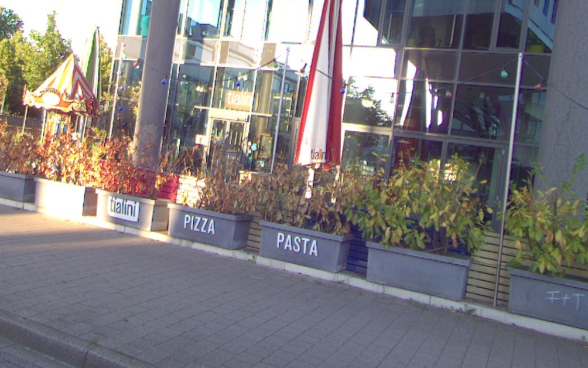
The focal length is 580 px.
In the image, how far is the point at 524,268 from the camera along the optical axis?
635cm

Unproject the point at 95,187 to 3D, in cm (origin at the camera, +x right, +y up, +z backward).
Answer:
(-299, -5, -841)

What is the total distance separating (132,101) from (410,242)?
8.32m

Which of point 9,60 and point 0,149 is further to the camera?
point 9,60

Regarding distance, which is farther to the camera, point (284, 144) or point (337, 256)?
point (284, 144)

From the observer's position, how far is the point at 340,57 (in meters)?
10.8

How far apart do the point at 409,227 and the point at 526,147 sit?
855 centimetres

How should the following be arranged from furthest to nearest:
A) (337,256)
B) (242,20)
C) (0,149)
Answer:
(242,20)
(0,149)
(337,256)

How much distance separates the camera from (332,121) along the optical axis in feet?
35.6

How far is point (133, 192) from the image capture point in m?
8.08

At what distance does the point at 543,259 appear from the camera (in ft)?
19.8

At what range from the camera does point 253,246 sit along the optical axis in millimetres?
7580

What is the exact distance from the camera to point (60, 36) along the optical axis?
98.0 ft

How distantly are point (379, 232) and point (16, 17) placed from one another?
78119 mm

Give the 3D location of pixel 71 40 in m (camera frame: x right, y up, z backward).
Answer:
(-12.01, 7.47, -29.55)

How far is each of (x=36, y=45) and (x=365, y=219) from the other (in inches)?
1067

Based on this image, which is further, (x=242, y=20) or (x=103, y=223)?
(x=242, y=20)

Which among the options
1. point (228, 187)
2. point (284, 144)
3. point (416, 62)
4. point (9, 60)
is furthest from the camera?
point (9, 60)

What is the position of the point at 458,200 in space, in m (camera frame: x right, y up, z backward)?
(1.70, -0.15, -6.43)

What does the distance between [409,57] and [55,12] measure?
72.1 ft

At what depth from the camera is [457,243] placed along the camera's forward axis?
21.0ft

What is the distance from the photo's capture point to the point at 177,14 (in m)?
11.6

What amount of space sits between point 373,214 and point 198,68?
1262 cm
